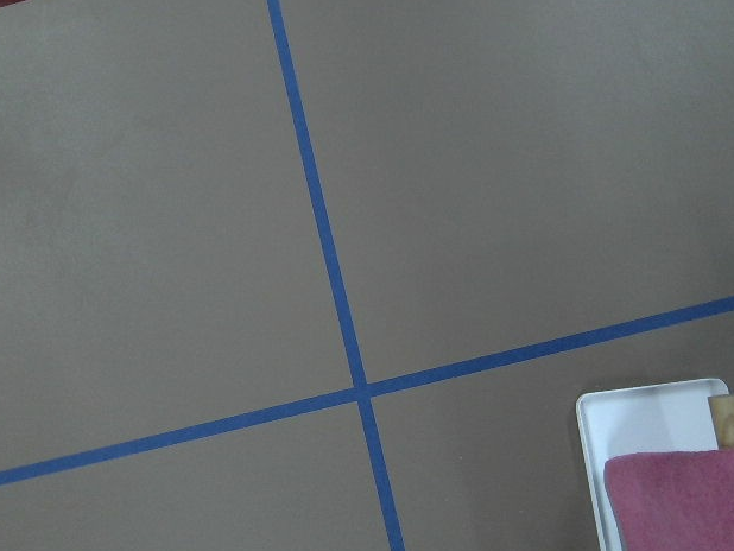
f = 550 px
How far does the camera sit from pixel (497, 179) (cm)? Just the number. 43.1
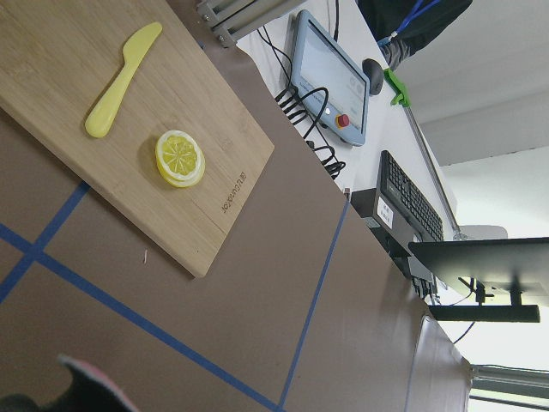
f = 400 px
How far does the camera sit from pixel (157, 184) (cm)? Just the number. 44.4
